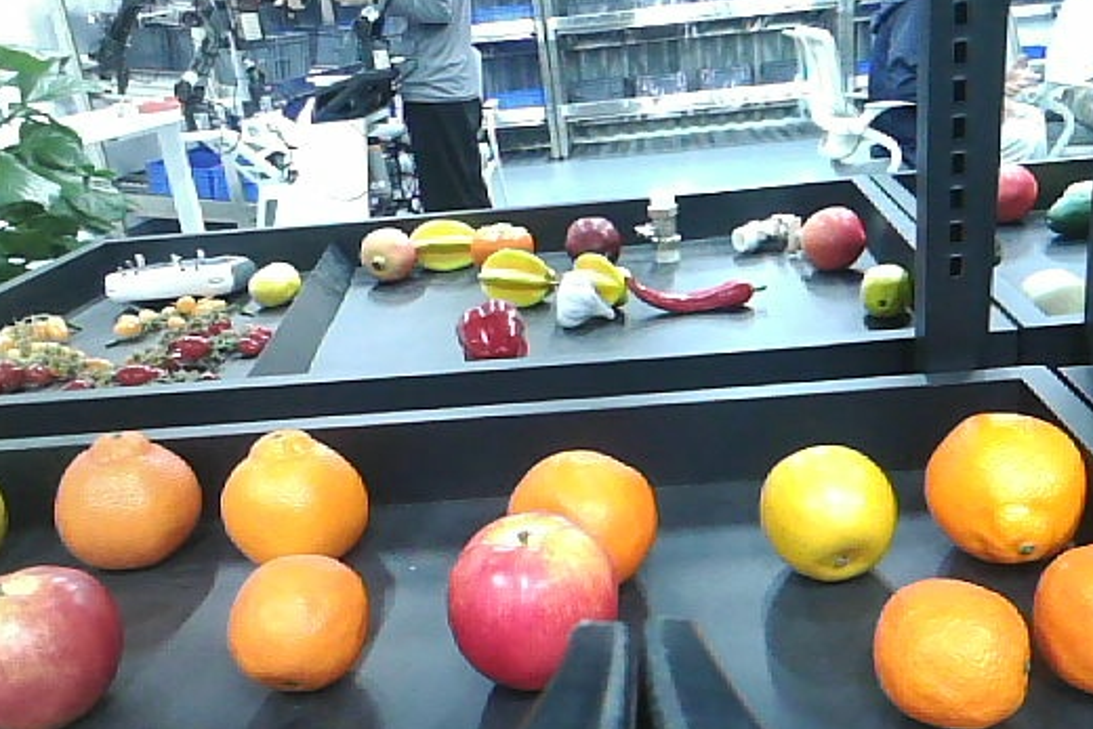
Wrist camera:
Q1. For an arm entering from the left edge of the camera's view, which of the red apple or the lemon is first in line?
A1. The red apple.

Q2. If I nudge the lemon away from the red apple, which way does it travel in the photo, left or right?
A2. Right.

